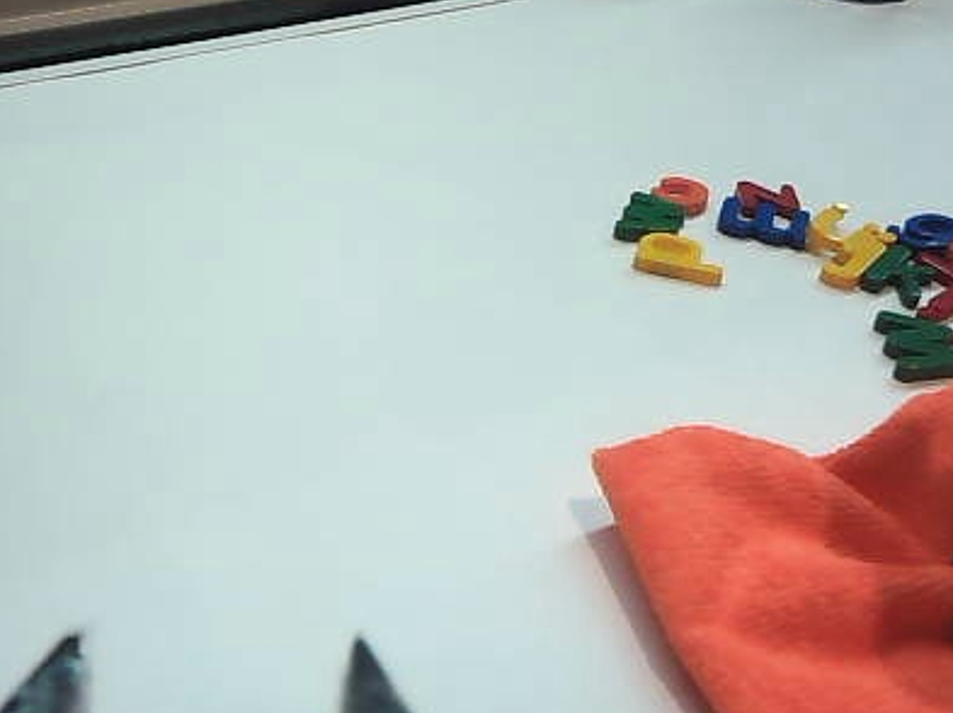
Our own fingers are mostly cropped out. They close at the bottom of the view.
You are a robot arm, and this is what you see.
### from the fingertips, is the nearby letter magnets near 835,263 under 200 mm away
No.

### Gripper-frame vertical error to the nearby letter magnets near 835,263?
Down by 128 mm.

